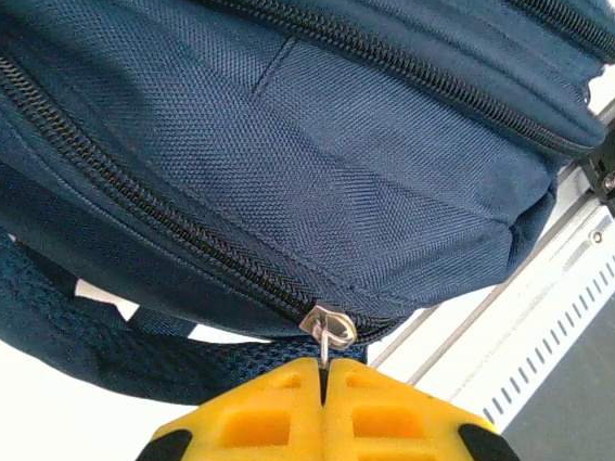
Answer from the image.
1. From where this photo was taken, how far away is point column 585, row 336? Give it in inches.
14 inches
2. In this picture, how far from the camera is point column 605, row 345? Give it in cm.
36 centimeters
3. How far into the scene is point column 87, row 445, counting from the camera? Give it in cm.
22 centimeters
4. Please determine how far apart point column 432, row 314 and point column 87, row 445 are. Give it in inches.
9 inches
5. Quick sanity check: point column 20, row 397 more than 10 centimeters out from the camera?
yes
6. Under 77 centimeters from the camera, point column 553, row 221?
yes
